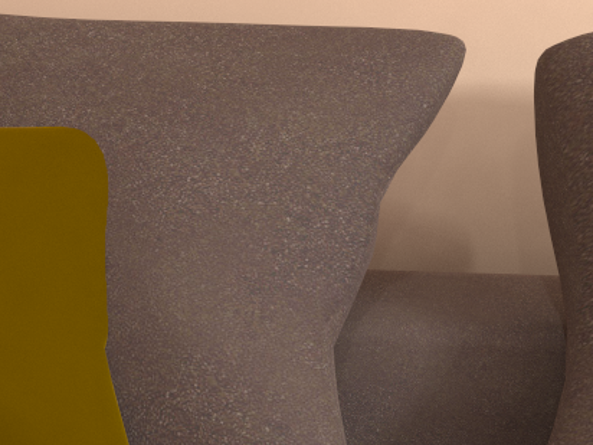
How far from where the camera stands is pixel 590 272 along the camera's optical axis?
55.3 inches

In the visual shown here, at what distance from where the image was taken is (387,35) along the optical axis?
5.14 ft

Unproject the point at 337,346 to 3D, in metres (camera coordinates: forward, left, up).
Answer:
(1.51, -0.05, -0.15)

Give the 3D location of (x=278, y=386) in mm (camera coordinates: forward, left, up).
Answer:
(1371, 19, -177)

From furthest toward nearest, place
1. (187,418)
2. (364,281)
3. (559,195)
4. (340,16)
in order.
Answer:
(340,16) > (364,281) > (559,195) > (187,418)

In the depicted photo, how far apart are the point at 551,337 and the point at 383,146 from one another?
11.7 inches

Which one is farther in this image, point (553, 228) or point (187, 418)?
point (553, 228)

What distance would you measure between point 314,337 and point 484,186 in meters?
0.61

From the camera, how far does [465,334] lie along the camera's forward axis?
1.51 m

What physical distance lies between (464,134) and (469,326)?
471 millimetres

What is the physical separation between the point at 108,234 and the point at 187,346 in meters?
0.16

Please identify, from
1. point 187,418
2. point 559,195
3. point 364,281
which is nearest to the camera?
point 187,418

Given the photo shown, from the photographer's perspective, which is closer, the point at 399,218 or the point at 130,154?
the point at 130,154

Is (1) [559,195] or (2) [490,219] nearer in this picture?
(1) [559,195]

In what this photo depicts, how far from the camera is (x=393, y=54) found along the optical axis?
1541mm

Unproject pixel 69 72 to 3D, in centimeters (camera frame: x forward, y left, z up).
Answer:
(152, 27, 18)

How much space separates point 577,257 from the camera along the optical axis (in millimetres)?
1425

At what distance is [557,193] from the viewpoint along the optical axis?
1461mm

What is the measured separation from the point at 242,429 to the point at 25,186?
352 millimetres

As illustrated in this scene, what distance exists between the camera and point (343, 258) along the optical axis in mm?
1444

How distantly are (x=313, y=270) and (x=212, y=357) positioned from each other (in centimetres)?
16

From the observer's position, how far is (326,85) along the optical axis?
1.50 m

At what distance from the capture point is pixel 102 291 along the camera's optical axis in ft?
4.51
